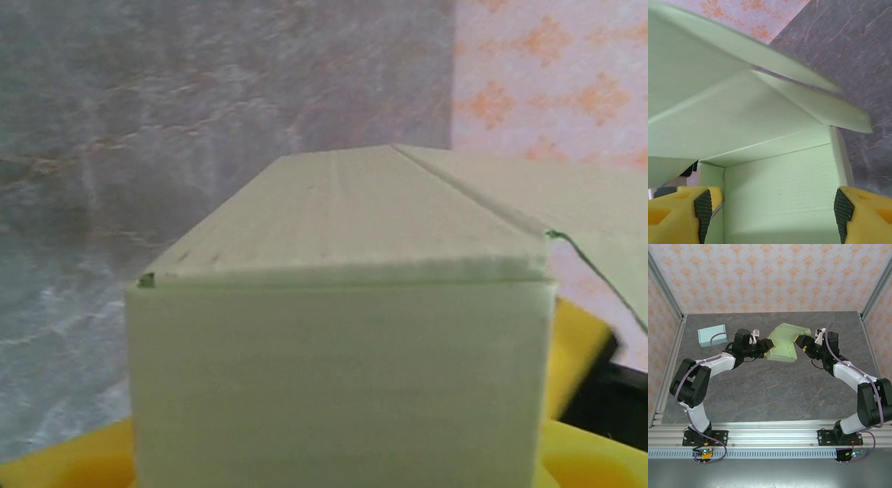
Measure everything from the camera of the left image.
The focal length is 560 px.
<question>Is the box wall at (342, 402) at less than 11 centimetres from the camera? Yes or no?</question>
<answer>yes</answer>
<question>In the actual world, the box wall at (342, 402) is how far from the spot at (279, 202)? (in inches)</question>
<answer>around 1.6 inches</answer>
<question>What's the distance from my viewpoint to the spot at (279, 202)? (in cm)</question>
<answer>around 8.7 centimetres</answer>
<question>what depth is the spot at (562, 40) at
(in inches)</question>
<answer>around 24.8 inches</answer>
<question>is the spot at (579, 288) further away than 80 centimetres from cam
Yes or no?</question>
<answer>no</answer>
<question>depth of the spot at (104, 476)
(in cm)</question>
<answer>around 7.4 centimetres</answer>
